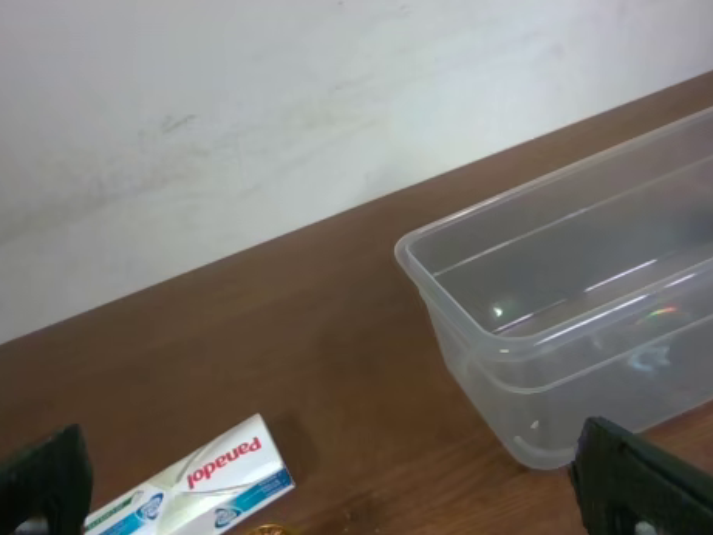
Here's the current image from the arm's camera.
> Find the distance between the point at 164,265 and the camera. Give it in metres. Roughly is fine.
0.61m or so.
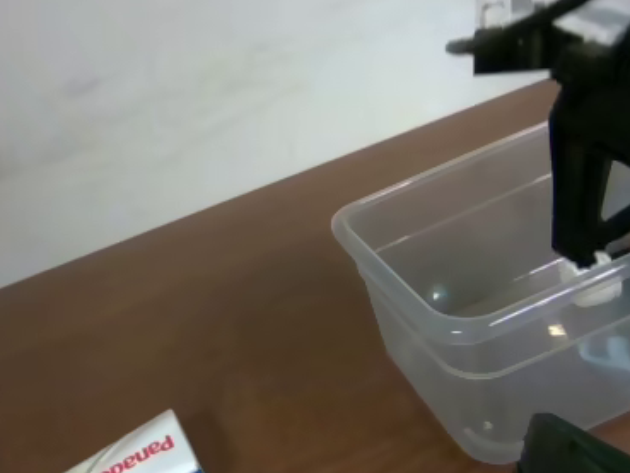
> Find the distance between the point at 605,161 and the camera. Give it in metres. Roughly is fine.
0.26m or so.
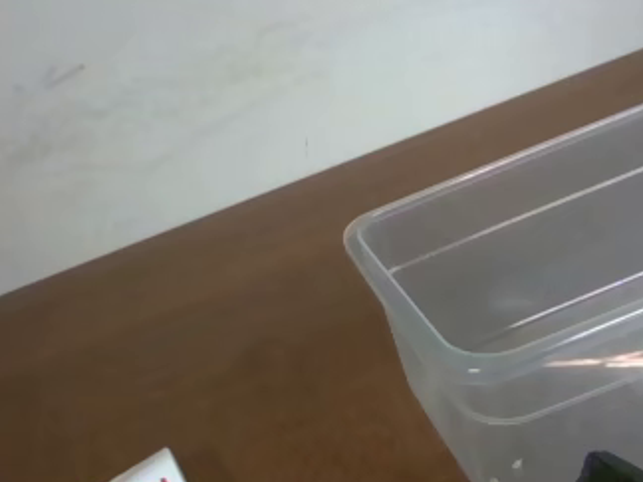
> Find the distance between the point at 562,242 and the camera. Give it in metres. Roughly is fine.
0.34m or so.
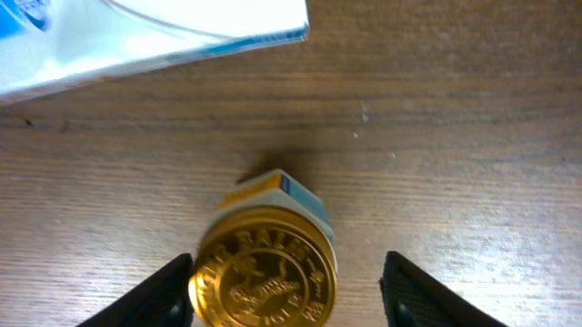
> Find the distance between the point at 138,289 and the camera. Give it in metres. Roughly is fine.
0.07m or so.
